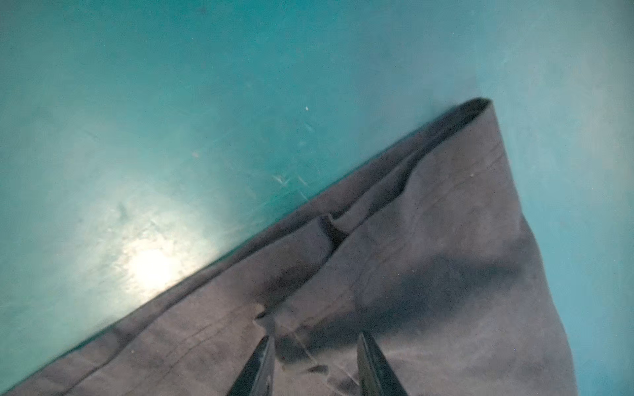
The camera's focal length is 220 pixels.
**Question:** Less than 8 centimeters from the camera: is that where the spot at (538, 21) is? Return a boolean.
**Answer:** false

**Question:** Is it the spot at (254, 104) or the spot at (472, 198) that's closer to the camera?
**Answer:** The spot at (254, 104) is closest.

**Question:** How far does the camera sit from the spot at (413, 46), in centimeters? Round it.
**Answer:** It's about 11 centimeters away.

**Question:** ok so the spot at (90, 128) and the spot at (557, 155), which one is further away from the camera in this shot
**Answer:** The spot at (557, 155) is further away.

